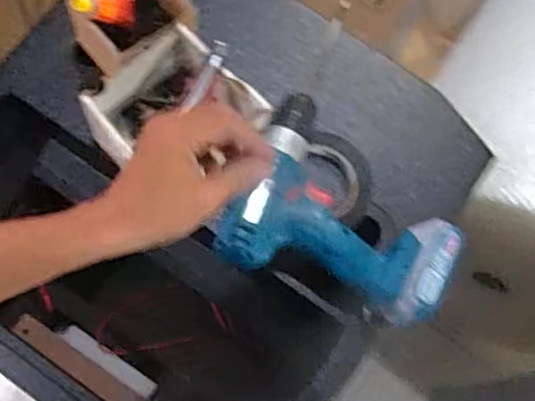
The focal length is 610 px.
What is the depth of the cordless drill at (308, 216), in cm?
60.1
